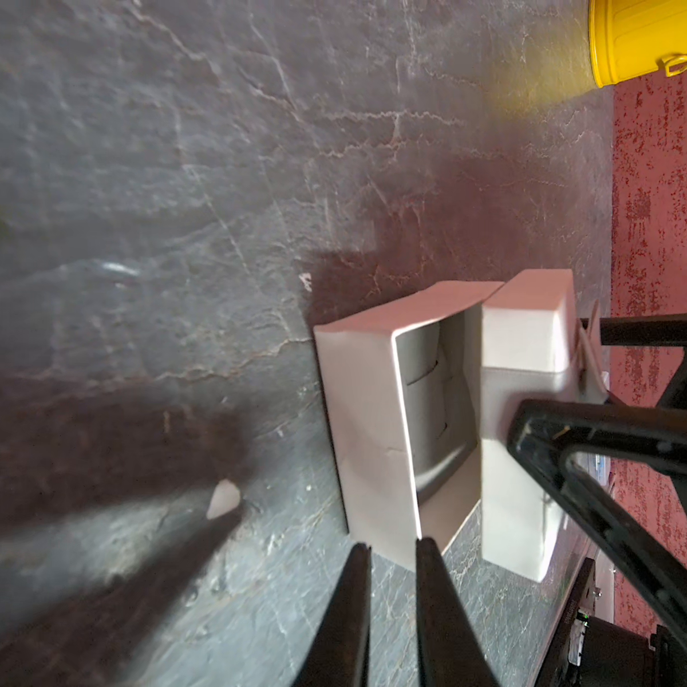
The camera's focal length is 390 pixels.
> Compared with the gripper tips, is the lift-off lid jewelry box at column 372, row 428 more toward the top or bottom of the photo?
top
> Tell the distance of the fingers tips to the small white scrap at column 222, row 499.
45 millimetres
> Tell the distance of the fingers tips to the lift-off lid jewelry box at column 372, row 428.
32 millimetres
